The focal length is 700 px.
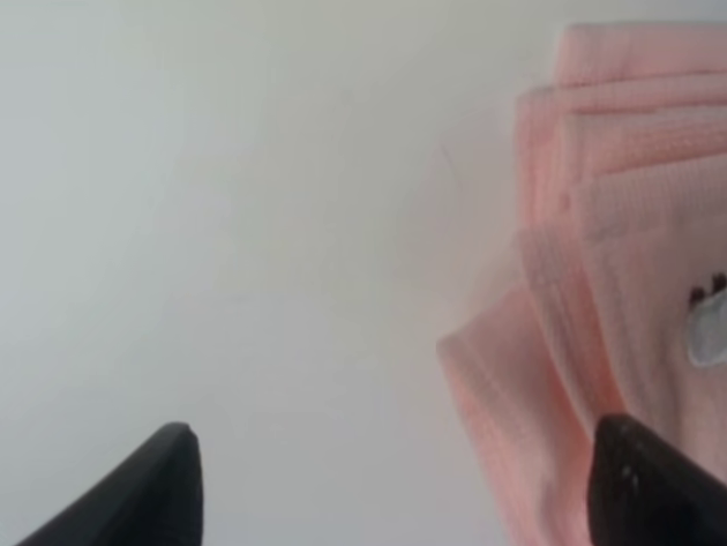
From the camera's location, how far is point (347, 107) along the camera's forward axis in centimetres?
17.8

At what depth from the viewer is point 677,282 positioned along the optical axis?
0.181 m

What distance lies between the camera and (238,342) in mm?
198

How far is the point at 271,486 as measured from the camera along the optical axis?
213mm

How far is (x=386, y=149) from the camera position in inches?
7.16

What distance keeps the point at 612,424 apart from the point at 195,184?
12.3 centimetres

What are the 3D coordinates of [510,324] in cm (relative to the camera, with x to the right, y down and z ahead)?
(4.0, 1.4, 19.2)

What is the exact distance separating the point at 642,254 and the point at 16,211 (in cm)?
16.2

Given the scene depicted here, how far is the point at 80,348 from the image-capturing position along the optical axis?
19.8 centimetres

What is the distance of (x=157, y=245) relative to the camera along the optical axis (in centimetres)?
18.9

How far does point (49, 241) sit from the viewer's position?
188 millimetres

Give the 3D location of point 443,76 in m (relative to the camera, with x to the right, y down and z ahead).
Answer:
(0.020, -0.049, 0.175)

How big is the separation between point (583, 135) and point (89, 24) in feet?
0.410

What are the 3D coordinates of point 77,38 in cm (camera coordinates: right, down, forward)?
(-6.9, -5.7, 17.2)

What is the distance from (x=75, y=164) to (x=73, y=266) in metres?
0.028

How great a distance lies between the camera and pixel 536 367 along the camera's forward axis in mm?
191

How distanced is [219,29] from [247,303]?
72 millimetres

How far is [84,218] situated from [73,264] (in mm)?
14
